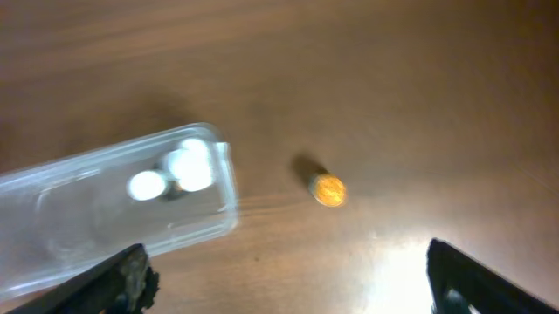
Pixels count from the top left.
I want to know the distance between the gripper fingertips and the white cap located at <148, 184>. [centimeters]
24.9 cm
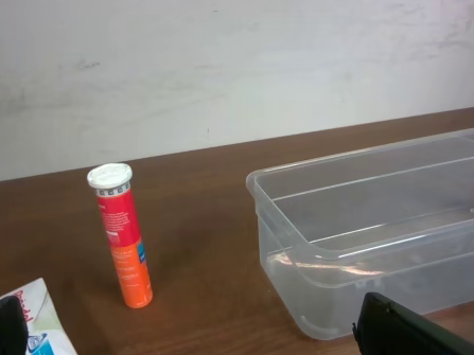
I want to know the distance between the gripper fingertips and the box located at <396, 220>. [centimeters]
37.8 cm
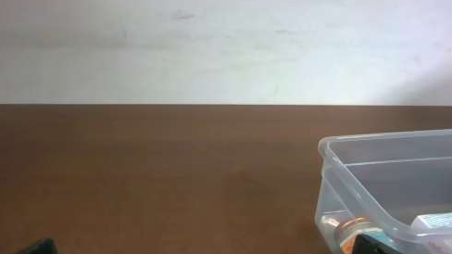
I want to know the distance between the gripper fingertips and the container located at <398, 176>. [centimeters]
32.0 cm
